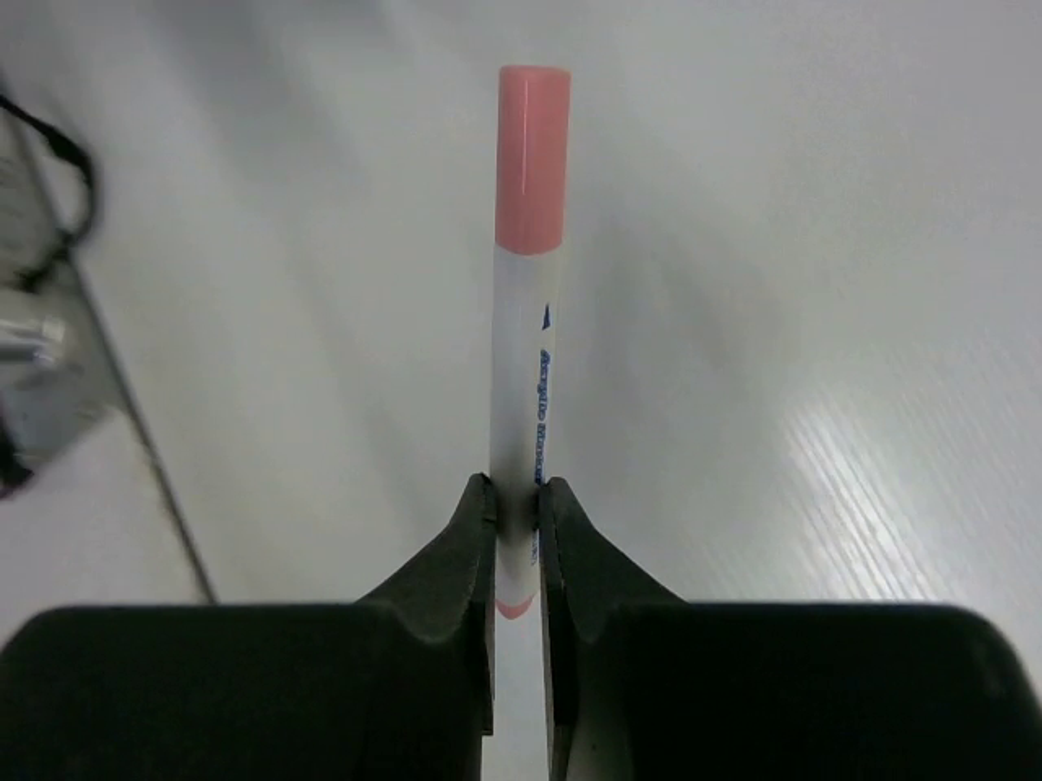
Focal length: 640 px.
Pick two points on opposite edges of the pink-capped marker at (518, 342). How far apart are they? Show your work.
Physical size ≈ 1.2 cm
Edge pixels: (492, 341), (553, 344)
Size in the image = √((553 - 492)² + (344 - 341)²) = 61 px
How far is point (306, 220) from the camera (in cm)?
35.3
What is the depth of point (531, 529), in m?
0.152
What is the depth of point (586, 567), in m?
0.092
